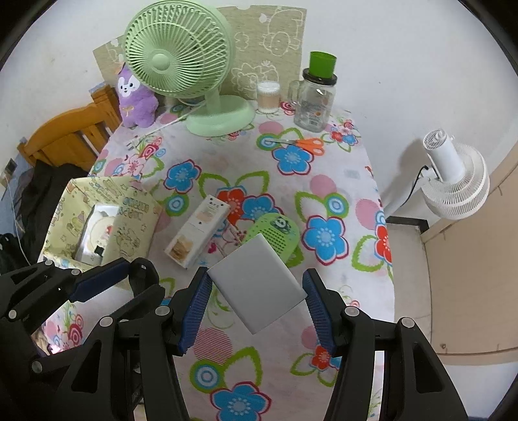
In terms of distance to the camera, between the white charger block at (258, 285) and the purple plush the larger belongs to the purple plush.
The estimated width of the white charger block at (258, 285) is 0.038 metres.
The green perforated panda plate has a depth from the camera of 0.306 metres.
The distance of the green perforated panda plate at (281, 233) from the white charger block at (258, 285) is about 0.205 metres.
